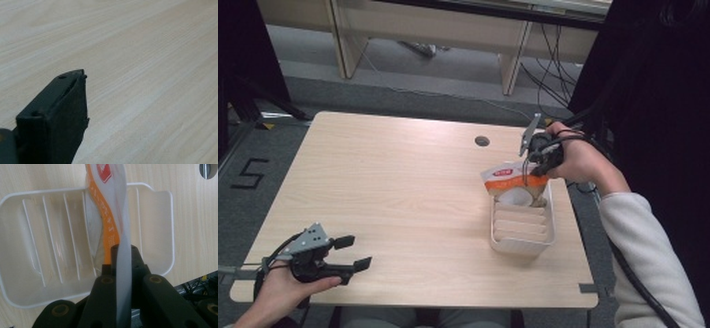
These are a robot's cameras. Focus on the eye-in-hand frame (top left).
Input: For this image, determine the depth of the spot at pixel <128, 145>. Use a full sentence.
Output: Along the camera's viewing axis, the spot at pixel <128, 145> is 0.177 meters out.
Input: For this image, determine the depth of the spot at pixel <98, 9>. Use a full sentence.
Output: Along the camera's viewing axis, the spot at pixel <98, 9> is 0.273 meters out.
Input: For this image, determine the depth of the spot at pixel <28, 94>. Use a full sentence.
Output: Along the camera's viewing axis, the spot at pixel <28, 94> is 0.197 meters out.
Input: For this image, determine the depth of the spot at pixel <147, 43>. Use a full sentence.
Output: Along the camera's viewing axis, the spot at pixel <147, 43> is 0.246 meters out.
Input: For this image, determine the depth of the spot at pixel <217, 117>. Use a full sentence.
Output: Along the camera's viewing axis, the spot at pixel <217, 117> is 0.197 meters out.
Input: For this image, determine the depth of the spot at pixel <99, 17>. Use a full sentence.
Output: Along the camera's viewing axis, the spot at pixel <99, 17> is 0.264 meters out.
